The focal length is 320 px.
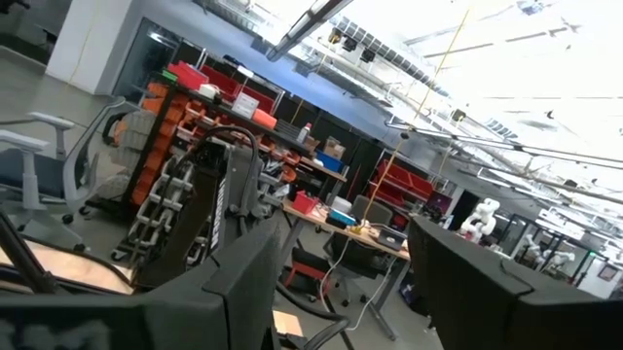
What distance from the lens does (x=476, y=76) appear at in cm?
422.8

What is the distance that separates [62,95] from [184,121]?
3368 mm

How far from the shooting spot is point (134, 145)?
2.37 m

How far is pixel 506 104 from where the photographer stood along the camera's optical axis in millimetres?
4351

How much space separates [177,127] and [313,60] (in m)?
3.32

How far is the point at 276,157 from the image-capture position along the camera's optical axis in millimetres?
2188

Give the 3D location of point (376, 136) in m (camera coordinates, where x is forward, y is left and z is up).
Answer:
(5.195, -1.048, 0.663)

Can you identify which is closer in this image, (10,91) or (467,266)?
(467,266)

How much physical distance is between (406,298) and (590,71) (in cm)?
305.5

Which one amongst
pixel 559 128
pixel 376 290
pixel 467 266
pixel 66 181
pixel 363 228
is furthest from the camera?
pixel 559 128

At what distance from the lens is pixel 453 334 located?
0.08 meters

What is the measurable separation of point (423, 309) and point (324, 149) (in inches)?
102.03

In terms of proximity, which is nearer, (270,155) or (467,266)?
(467,266)

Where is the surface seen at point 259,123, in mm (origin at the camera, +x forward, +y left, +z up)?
(2122, 360, 356)

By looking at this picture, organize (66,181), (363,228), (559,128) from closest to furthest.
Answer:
1. (66,181)
2. (363,228)
3. (559,128)

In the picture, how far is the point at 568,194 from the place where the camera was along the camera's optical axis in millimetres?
4811

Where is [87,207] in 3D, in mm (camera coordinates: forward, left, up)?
(2363, 1713, -235)

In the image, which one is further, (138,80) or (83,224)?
(138,80)

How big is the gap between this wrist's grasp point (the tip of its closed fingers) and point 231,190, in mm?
255

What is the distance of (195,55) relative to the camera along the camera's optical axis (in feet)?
14.40

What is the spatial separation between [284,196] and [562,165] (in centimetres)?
481.3

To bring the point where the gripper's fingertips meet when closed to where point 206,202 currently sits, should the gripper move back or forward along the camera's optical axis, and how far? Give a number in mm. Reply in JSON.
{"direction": "forward", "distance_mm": 375}

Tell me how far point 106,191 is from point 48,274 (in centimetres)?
220.0

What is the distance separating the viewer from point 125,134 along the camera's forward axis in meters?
2.38

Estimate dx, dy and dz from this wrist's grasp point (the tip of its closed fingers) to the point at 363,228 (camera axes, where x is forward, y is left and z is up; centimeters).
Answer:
(257.2, -42.3, -42.7)

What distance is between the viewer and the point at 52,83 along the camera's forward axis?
4.49m

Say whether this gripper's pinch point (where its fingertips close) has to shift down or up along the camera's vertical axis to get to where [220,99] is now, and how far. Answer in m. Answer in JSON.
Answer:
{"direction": "up", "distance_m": 0.543}
